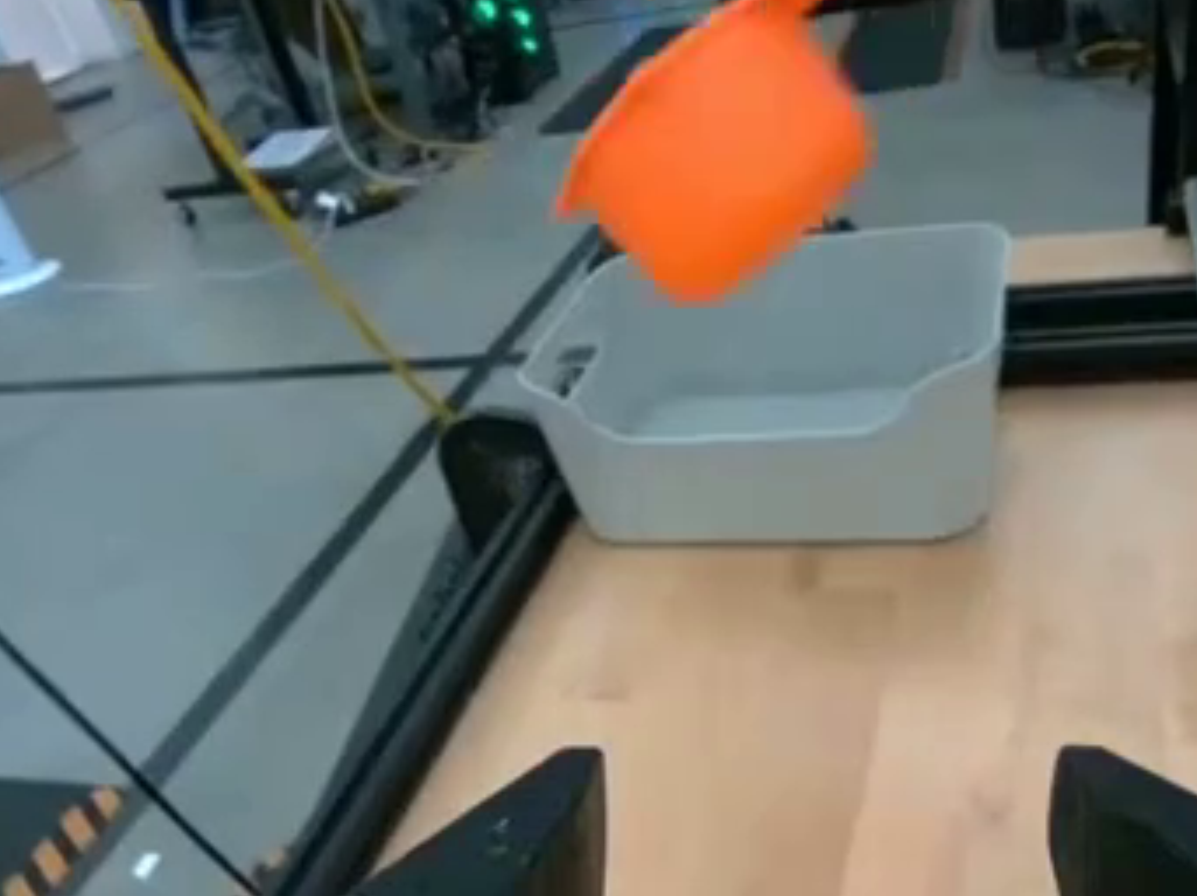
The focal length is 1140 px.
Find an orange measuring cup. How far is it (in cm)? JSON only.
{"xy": [722, 159], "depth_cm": 30.3}
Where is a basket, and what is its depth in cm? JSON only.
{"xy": [838, 397], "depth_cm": 55.1}
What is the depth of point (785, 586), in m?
0.458
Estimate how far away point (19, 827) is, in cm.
168.7
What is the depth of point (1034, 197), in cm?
271.3
